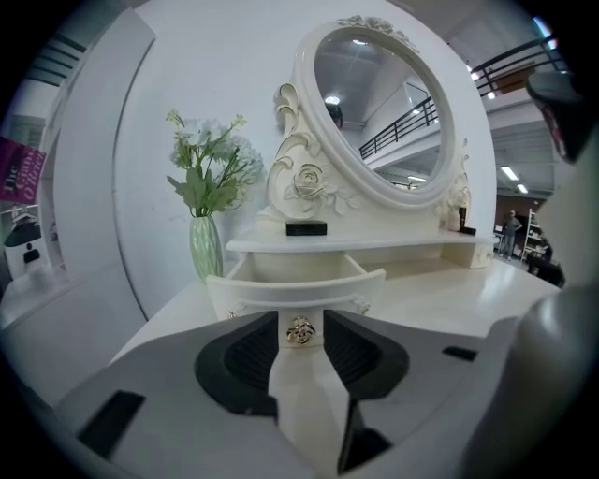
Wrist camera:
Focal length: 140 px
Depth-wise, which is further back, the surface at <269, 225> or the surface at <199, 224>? the surface at <269, 225>
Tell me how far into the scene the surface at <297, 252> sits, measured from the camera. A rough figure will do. about 0.17 metres
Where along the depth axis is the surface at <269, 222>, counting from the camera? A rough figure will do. about 0.29 metres
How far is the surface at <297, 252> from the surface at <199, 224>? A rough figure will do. about 0.17 metres
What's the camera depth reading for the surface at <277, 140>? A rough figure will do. about 0.26 metres
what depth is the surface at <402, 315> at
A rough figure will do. about 0.15 metres
